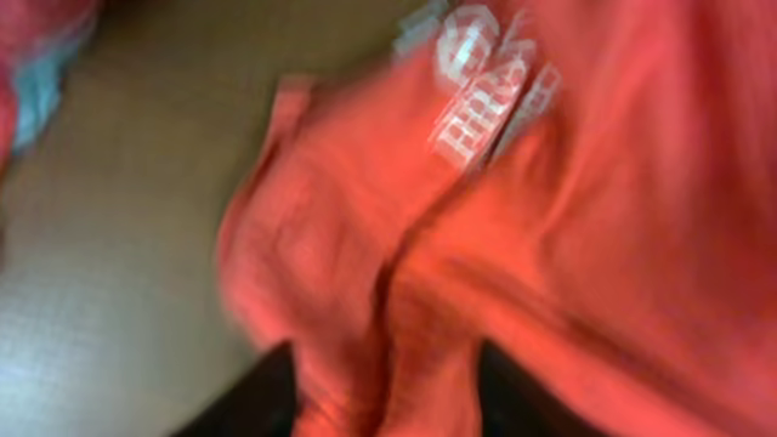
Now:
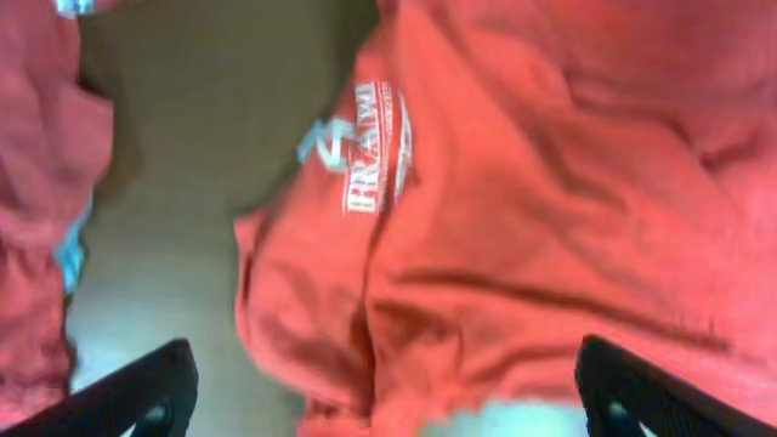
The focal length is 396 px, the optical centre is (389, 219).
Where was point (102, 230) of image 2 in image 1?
[99, 76]
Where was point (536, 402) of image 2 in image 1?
out of view
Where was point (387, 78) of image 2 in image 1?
out of view
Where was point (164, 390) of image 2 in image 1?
on the gripper
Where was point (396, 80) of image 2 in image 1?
out of view
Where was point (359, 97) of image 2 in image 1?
out of view
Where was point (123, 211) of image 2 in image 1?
[138, 58]
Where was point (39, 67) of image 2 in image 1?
out of view
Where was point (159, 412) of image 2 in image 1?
on the gripper
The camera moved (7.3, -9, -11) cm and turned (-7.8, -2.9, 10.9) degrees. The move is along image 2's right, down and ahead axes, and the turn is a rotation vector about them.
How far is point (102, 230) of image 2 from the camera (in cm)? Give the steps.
Match in image 1: (99, 76)
Lens distortion: small
Without the rotation = (99, 76) rotated by (7.8, 2.9, -10.9) degrees = (89, 77)
Parallax in y = 77 - 230 = -153 px
Pixels from centre = 77 - 219 = -142 px
Depth = (focal length * move down - pixels from centre * move ahead) / parallax = (396 * (-9) - (-142) * (-11)) / (-153) = (-3564 - 1562) / (-153) = -5126 / (-153) = 33.5 cm
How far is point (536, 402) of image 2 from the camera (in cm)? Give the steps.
Match in image 1: out of view, so can't triangulate
Depth: about 37.8 cm
